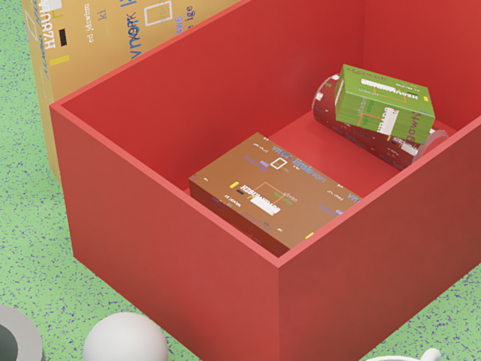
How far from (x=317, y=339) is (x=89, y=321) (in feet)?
0.705

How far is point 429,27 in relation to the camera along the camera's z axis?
117.7 cm

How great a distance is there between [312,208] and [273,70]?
0.168m

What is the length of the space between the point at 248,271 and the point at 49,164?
375 mm

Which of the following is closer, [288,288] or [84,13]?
[288,288]

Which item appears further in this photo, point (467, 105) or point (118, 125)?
point (467, 105)

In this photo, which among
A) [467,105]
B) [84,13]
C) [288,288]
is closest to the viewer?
[288,288]

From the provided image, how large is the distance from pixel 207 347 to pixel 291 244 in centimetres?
11.7

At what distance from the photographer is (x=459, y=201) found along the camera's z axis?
3.275ft

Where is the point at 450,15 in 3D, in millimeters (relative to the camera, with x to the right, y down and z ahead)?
(194, -153, 1149)

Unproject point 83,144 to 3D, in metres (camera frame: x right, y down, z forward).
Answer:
(-0.124, -0.029, 0.980)

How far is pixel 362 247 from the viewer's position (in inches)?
36.20

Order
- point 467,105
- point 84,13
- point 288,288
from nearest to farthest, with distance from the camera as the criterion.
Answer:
point 288,288 < point 84,13 < point 467,105

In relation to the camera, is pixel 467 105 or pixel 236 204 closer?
pixel 236 204

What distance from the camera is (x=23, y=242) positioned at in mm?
1121

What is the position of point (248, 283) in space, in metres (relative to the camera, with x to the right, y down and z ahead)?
(0.006, 0.074, 0.890)

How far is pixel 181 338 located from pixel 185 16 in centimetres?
28.4

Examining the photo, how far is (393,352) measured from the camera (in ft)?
3.316

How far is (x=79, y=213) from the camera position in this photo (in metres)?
1.051

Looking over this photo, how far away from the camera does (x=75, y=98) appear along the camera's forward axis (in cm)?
100.2

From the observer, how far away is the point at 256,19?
1.119m

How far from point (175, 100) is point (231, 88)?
7.1 cm

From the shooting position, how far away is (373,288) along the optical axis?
37.89 inches
